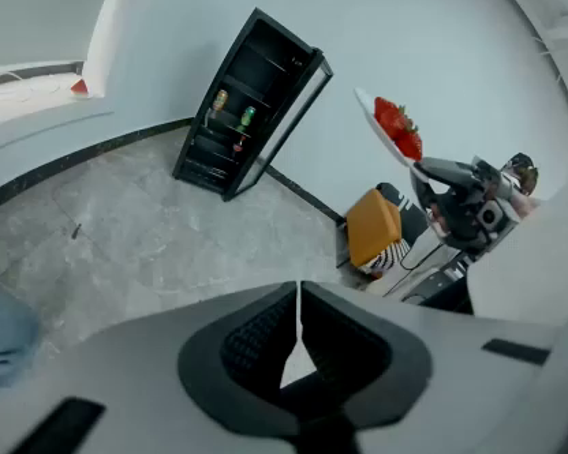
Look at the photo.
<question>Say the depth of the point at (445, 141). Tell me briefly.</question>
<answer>Roughly 126.2 cm from the viewpoint.</answer>
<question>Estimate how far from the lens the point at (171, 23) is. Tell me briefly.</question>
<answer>About 66.7 cm.</answer>
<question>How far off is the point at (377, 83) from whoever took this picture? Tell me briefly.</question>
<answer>Close to 116.5 cm.</answer>
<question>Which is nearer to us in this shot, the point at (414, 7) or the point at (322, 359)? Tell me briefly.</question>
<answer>The point at (322, 359), I think.</answer>
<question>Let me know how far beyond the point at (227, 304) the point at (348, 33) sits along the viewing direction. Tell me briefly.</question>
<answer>Just about 88.9 cm.</answer>
